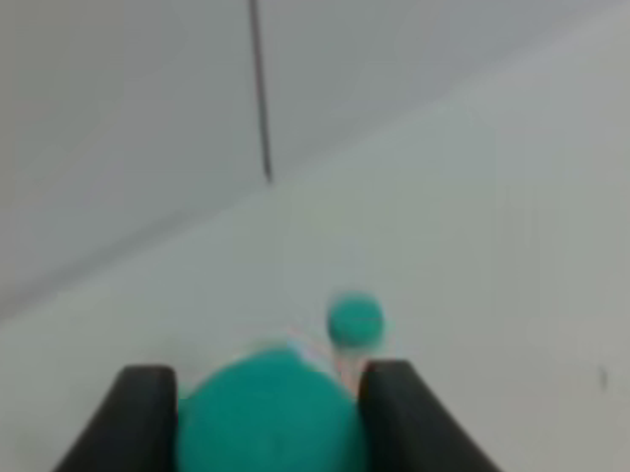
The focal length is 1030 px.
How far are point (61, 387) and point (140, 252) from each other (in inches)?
3.82

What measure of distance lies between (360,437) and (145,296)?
1.419ft

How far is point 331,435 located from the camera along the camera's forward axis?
10.8cm

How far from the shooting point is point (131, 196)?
1.789 ft

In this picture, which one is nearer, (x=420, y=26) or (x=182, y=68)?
(x=182, y=68)

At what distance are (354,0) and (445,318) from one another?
0.183 m

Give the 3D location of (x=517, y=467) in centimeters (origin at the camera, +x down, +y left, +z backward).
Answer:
(9.9, -8.6, -45.6)

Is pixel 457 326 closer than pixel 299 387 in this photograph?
No

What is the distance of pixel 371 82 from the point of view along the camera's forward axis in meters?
0.619

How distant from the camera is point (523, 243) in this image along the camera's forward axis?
0.560 meters

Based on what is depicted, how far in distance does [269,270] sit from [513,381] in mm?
137

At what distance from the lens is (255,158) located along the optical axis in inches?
23.29

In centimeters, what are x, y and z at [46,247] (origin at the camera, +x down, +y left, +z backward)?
(0.6, 13.9, -52.7)

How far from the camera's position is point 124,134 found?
1.695ft

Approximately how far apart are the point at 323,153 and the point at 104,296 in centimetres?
16.7

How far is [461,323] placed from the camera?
20.37 inches

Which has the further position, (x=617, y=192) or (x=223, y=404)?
(x=617, y=192)

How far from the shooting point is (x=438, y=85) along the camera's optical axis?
66.4cm

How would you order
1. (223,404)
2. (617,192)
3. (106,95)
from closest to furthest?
1. (223,404)
2. (106,95)
3. (617,192)

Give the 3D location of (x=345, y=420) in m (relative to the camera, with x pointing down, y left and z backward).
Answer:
(0.019, -0.003, -0.110)

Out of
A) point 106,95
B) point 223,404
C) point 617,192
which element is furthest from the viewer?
point 617,192

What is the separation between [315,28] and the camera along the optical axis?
0.561 m

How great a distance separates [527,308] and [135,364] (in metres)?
0.196
